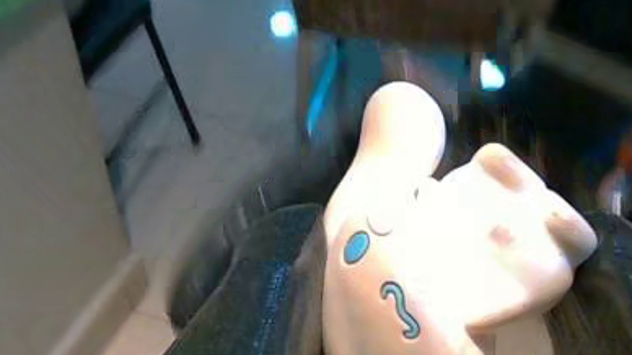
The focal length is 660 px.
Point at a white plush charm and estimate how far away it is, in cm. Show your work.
Position in the image: (435, 262)
Opposite edges: (326, 272), (563, 291)
Size in the image = √((563 − 326)² + (291 − 272)²) = 238 px
Physical size ≈ 3.0 cm
Depth = focal length × physical size ÷ size in the image = 660 × 3.0 ÷ 238 = 8.3 cm
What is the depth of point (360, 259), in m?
0.080
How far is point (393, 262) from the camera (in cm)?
8.0
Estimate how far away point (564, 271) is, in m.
0.083
